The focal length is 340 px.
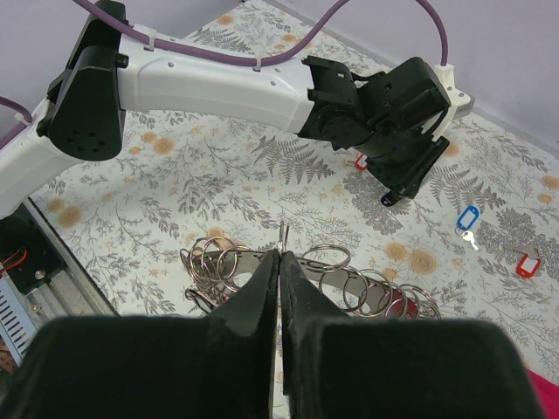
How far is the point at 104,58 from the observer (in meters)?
0.274

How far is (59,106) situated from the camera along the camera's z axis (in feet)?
0.951

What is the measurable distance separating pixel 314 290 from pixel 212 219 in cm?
48.1

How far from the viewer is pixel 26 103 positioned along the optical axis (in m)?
0.720

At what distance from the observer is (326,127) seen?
36.0cm

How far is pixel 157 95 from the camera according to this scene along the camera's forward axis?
306mm

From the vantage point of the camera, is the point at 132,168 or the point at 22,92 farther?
the point at 22,92

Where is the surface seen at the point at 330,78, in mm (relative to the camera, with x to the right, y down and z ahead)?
(50, -140, 355)

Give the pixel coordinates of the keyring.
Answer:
(345,283)

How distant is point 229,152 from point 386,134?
31.7 cm

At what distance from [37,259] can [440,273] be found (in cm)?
61.2

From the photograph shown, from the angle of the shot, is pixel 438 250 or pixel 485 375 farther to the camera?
pixel 438 250

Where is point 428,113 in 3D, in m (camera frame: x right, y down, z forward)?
(0.161, -0.111, 0.375)

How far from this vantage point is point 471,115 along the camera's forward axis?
0.658 meters

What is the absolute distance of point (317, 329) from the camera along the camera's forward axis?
35 mm

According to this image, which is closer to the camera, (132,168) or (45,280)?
(45,280)

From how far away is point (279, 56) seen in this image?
335 mm

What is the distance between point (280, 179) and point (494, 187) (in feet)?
1.195
